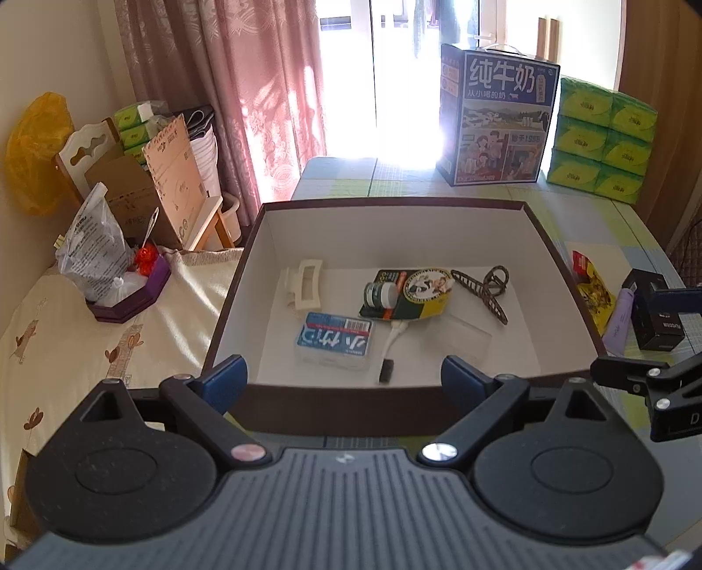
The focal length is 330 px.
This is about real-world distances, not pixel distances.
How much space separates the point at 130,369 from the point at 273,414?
654mm

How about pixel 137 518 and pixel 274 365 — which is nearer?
pixel 137 518

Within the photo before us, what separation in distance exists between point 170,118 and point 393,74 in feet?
3.60

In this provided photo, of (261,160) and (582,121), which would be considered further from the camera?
(261,160)

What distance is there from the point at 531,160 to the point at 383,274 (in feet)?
1.46

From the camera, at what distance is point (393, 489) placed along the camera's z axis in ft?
0.16

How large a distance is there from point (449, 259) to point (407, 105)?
4.688ft

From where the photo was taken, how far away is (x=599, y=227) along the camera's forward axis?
514 mm

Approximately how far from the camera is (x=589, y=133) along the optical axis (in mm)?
514

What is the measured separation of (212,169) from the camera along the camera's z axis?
4.568ft

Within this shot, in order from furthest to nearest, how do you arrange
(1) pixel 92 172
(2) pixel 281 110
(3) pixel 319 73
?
(2) pixel 281 110 > (3) pixel 319 73 > (1) pixel 92 172

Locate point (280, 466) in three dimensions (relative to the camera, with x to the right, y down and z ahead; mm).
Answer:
(-13, 37, 55)

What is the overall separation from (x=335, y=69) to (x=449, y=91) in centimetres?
110.7

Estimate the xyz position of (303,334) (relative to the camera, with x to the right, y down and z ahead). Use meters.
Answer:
(-0.047, 0.061, 0.358)

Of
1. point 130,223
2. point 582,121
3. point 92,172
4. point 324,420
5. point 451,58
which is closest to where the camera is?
point 324,420

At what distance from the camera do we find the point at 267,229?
1.336ft

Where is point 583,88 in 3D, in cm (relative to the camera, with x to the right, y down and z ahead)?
(49.3, -39.8, 45.8)

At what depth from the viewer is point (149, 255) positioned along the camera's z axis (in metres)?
0.87

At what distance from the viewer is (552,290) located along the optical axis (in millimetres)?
313

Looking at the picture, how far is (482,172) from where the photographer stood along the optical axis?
1.963 feet

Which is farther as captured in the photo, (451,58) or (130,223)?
(130,223)

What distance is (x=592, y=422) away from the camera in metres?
0.06

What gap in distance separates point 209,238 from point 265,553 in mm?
1437
